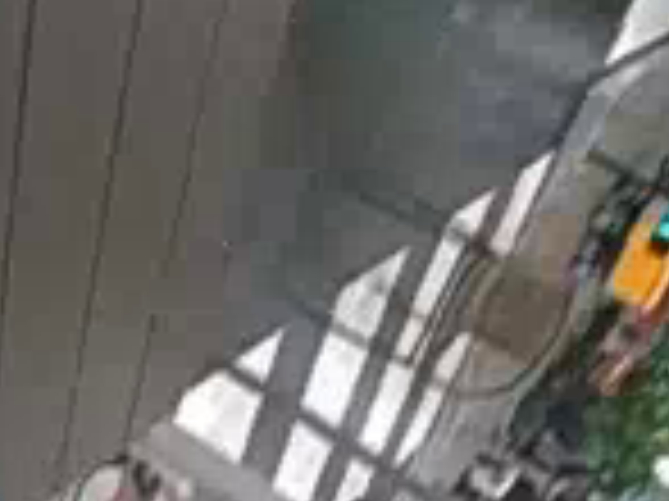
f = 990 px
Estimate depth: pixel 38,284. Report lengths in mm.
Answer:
Around 647 millimetres
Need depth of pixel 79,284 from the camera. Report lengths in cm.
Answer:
Around 68.7 centimetres
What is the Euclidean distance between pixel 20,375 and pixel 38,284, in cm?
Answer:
Around 7.6 centimetres
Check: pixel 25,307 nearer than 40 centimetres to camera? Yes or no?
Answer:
No
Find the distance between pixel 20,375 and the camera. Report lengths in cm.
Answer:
Around 68.1 centimetres
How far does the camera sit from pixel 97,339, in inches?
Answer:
Around 29.5 inches
